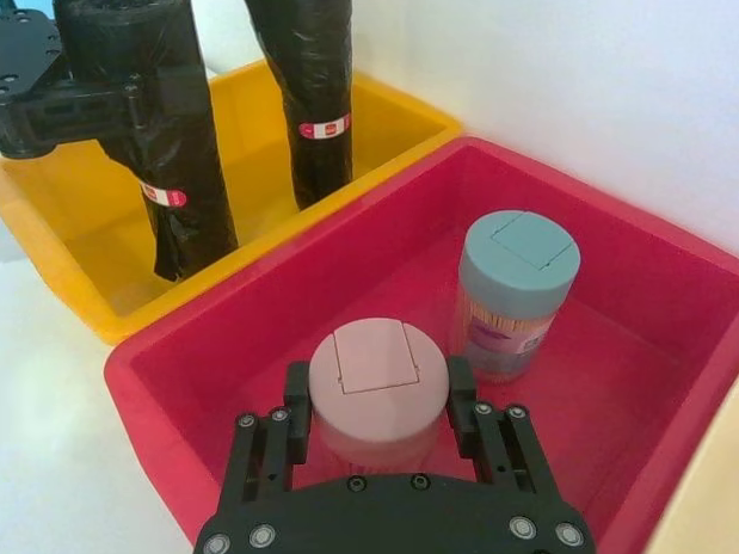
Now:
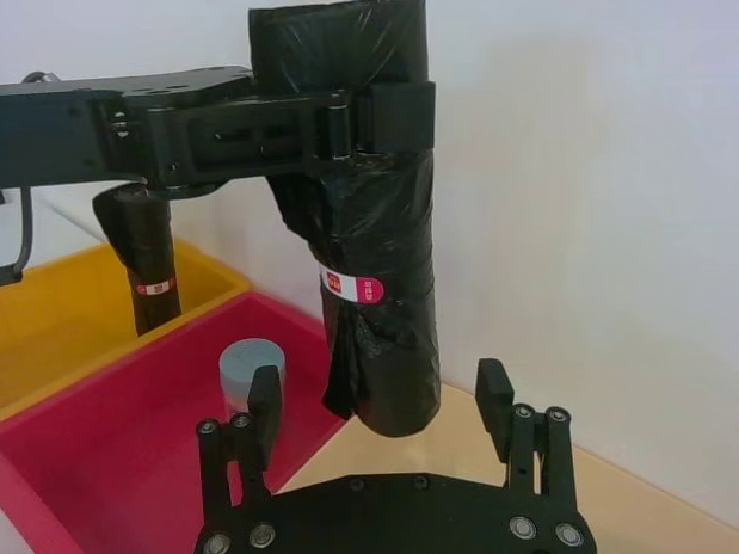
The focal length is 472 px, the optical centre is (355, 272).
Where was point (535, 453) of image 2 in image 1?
on the gripper
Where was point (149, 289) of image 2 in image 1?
[318, 130]
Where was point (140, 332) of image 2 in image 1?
[301, 202]
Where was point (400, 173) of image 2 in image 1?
moved
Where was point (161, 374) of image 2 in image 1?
[348, 262]
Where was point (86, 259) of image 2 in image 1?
[219, 92]
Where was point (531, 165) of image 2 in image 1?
out of view
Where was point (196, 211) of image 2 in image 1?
[374, 10]
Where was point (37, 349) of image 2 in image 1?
hidden
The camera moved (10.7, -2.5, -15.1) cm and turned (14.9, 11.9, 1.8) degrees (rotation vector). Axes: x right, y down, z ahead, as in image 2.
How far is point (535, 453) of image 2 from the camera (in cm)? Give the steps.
Match in image 1: it moves with the camera, so can't triangulate
Depth ≈ 12.4 cm
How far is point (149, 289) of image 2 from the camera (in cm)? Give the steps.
Match in image 1: (318, 130)
Lens distortion: small
Without the rotation = (318, 130) rotated by (-14.9, -11.9, -1.8) degrees = (217, 257)
Shift in x = 217 - 149 = 68 px
Pixels from centre = 217 - 355 = -138 px
Depth = (focal length · move right - pixels from centre · move ahead) / shift = (472 · 10.7 - (-138) · (-15.1)) / 68 = (5050.4 - 2083.8) / 68 = 2966.6 / 68 = 43.6 cm
